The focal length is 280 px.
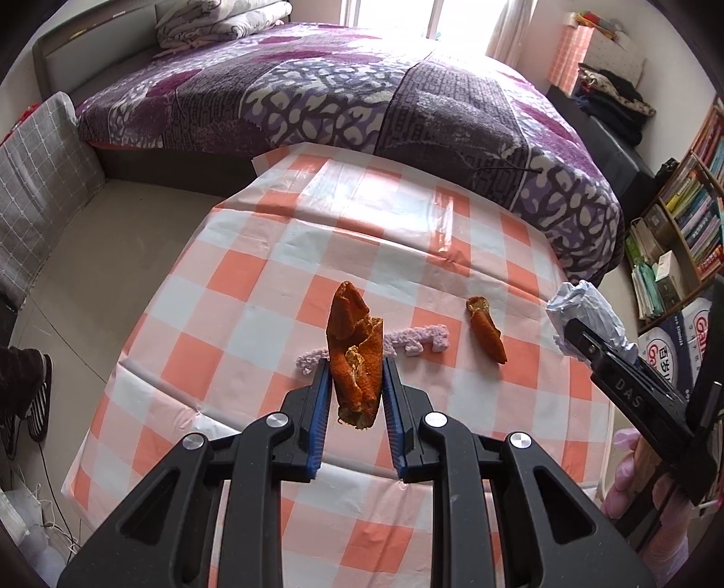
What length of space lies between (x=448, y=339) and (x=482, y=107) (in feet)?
1.56

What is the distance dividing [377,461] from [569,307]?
206mm

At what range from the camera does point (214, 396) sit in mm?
227

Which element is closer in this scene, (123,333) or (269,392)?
(269,392)

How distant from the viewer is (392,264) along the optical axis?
1.019 ft

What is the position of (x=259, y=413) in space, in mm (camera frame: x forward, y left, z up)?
(226, 88, -103)

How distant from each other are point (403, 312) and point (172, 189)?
0.85 meters

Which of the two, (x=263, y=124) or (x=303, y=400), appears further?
(x=263, y=124)

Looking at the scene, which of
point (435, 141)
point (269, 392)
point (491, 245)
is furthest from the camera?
point (435, 141)

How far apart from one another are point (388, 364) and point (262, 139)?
1.762 feet

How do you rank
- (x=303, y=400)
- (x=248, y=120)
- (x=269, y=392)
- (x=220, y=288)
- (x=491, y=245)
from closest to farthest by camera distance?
(x=303, y=400) → (x=269, y=392) → (x=220, y=288) → (x=491, y=245) → (x=248, y=120)

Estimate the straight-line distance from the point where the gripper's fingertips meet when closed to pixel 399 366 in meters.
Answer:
0.14

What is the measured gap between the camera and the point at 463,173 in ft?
1.36

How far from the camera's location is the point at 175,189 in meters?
0.71

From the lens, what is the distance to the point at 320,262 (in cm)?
30.5

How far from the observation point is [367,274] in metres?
0.31

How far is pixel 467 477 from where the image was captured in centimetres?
5.3

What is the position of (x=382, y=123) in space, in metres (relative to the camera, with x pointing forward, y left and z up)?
(0.400, -0.043, 0.295)

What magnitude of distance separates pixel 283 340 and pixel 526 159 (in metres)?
0.48

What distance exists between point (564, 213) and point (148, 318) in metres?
0.66

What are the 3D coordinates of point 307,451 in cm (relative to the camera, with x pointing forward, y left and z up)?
(6.9, 1.4, -4.3)

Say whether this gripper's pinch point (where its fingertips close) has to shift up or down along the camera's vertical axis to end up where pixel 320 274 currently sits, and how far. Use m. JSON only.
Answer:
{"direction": "up", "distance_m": 0.062}

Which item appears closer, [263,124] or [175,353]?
[175,353]

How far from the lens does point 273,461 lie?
0.212 ft

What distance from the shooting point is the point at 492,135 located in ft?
1.23

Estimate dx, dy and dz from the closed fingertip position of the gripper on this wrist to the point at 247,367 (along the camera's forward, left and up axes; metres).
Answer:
(0.114, 0.104, -0.030)

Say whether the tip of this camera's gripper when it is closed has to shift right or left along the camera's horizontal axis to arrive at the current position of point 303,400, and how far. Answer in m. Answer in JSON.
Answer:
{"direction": "left", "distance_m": 0.018}
